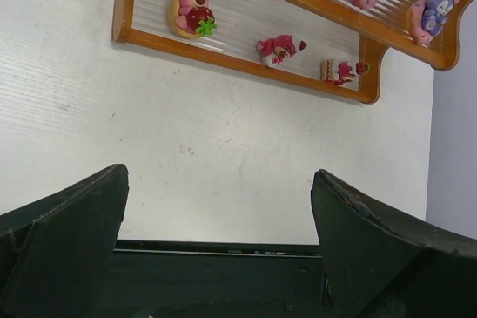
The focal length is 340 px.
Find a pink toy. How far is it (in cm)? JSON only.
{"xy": [282, 47], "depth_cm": 48.4}
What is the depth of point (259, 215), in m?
0.519
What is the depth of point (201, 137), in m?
0.463
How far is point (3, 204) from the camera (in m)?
0.333
